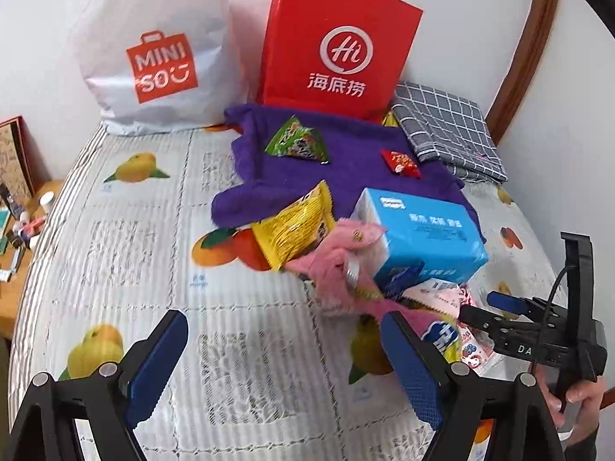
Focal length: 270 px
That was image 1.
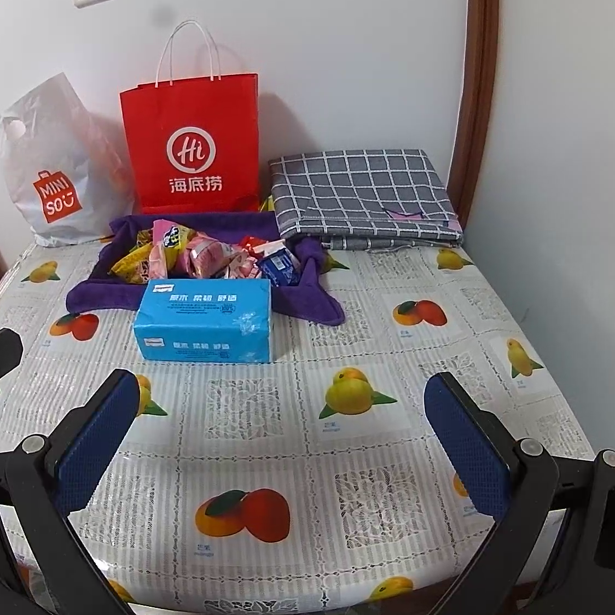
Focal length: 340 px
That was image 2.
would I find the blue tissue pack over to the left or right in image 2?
Left.
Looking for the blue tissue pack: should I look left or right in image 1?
Right.
